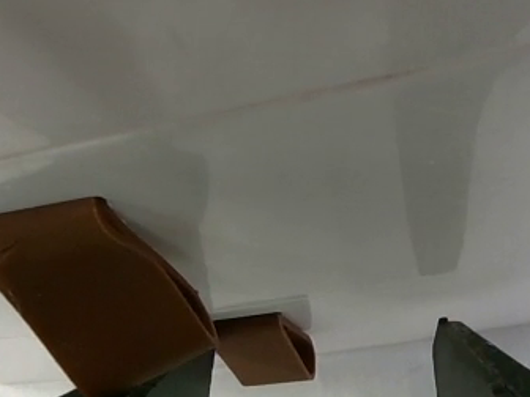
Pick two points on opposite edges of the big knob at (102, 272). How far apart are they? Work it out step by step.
Actual size ≈ 2.0 cm
Edges: (31, 329), (143, 241)
Size in the image = √((143 − 31)² + (329 − 241)²) = 142 px
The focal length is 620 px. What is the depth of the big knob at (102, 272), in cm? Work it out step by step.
Depth = focal length × actual size / size in the image = 620 × 2.0 / 142 = 8.7 cm
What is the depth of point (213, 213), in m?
0.088
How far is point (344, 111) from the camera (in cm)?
6.8
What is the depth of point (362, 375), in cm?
19.7
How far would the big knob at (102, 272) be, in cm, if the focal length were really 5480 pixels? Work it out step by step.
Depth = focal length × actual size / size in the image = 5480 × 2.0 / 142 = 77.2 cm
